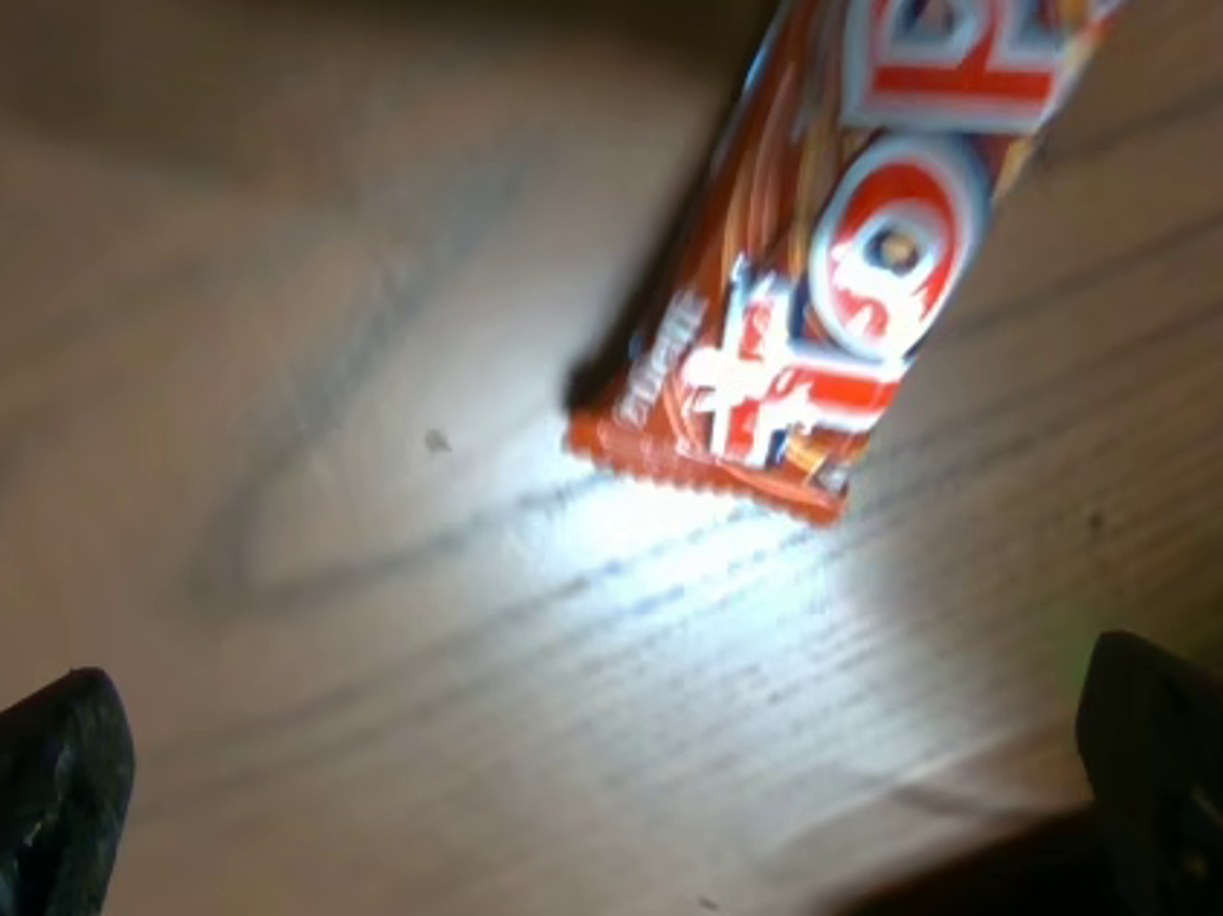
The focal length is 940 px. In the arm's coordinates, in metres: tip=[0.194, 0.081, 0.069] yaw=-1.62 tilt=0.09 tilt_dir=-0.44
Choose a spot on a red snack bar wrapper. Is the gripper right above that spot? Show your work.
Red snack bar wrapper: pixel (882, 192)
Going straight down, the gripper lands at: (568, 428)
Offset right in the image ≈ 0.045 m
Offset up in the image ≈ 0.046 m
Image right, in the arm's axes = (cos(yaw), sin(yaw)) = (cos(-1.62), sin(-1.62)) = (-0.049, -0.999)
Image up, in the arm's axes = (-sin(yaw), cos(yaw)) = (0.999, -0.049)
Move = offset right * image right + offset up * image up = 0.045 * (-0.049, -0.999) + 0.046 * (0.999, -0.049) = (0.044, -0.047) m
Goal = tip + move = (0.194, 0.081) + (0.044, -0.047) = (0.238, 0.034) m
Distance to move = sqrt(0.044^2 + (-0.047)^2) = 0.064 m
Lined up (within 0.02 m)? 0.064 >= 0.02, so no
